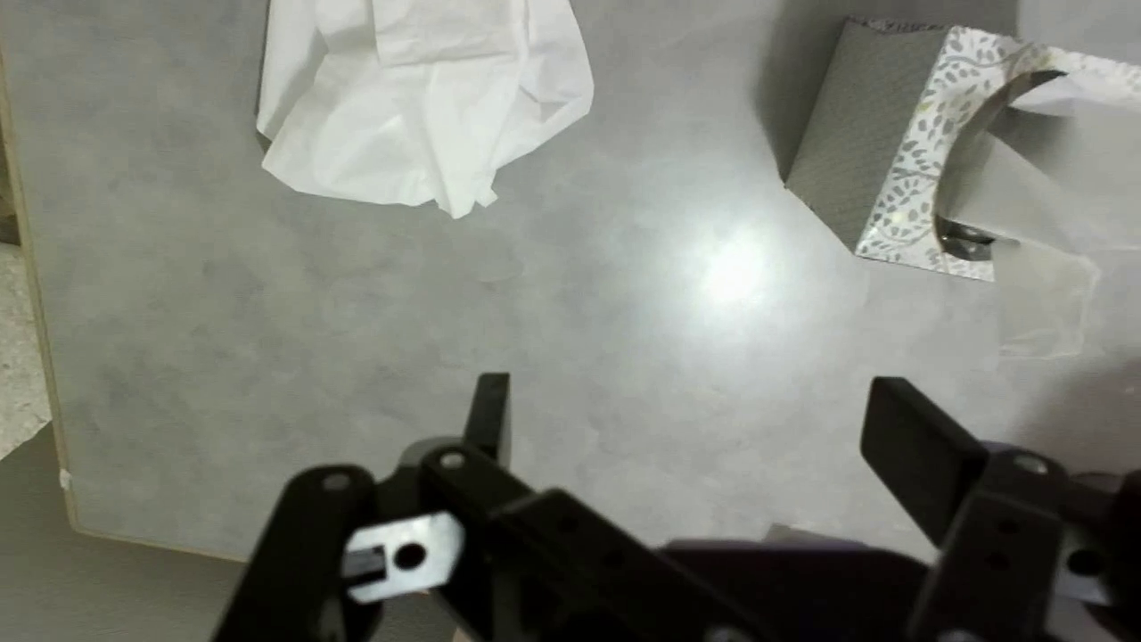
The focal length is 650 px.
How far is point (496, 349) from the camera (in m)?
0.525
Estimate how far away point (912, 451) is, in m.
0.139
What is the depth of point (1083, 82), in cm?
29.1
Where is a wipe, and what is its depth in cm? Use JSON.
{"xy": [422, 90], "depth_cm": 38.9}
